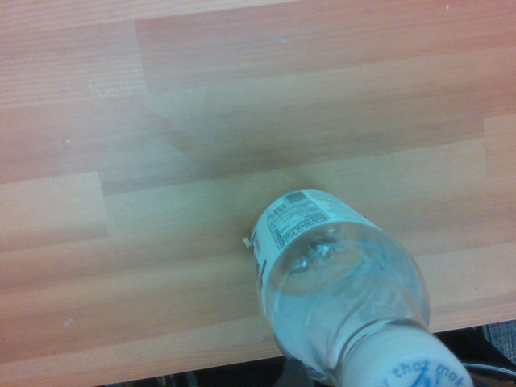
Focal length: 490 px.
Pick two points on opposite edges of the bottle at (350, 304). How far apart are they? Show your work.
Physical size ≈ 6.3 cm
Edges: (276, 339), (420, 271)
Size in pixels = sqrt((420 - 276)^2 + (339 - 271)^2) = 159 px
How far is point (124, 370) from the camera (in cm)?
31.6
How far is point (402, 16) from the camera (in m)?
0.303
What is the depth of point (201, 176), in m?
0.305
